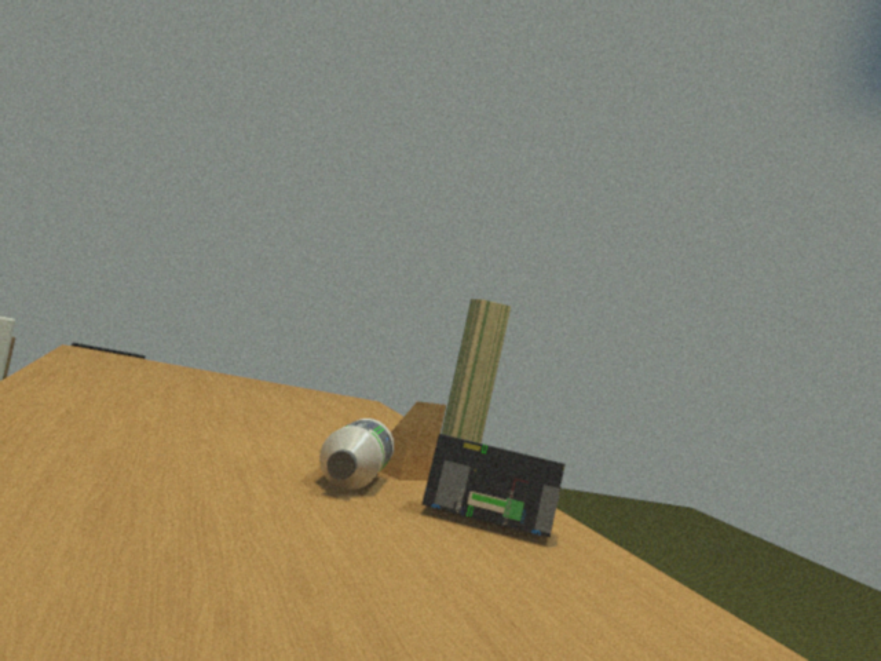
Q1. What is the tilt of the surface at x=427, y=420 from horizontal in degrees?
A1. 90 degrees.

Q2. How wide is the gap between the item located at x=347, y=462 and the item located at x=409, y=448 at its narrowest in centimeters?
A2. 1.7 centimetres.

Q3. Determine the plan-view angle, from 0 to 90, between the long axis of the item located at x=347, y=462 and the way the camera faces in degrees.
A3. 5 degrees.

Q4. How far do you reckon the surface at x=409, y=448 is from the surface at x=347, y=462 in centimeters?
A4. 17.1 centimetres.

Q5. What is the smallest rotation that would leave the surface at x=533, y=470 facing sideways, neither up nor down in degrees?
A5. 12 degrees.

